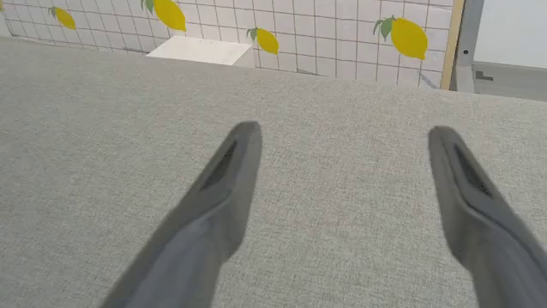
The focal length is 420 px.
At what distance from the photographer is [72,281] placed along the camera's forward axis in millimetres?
260

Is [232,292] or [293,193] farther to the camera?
[293,193]

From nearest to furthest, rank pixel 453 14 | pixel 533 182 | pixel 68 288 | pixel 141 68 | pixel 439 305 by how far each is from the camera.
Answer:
pixel 439 305 → pixel 68 288 → pixel 533 182 → pixel 141 68 → pixel 453 14

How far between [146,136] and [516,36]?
859 millimetres

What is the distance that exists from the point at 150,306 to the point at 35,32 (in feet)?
4.326

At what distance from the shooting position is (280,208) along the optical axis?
0.938 feet

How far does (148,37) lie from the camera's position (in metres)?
1.048

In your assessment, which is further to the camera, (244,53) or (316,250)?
(244,53)

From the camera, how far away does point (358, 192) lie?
0.953ft

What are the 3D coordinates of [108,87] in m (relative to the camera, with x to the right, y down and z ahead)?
(-0.160, -0.067, 0.433)

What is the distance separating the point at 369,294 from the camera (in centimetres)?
23.4

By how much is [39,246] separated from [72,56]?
0.940 feet

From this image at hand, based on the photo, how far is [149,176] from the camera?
1.060 ft

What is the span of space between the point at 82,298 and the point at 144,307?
209 mm

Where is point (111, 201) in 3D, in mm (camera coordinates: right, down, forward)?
(-108, 30, 307)

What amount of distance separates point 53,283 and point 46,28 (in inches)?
42.98

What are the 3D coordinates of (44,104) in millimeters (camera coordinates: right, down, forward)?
(-210, -47, 417)

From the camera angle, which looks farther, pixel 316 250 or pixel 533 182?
pixel 533 182

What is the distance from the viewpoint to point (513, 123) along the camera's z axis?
0.343 m

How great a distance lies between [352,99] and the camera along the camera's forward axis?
0.384m

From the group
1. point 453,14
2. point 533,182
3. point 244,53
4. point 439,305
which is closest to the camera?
point 439,305

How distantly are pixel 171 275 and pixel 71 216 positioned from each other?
0.833ft

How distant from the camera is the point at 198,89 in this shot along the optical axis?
16.47 inches
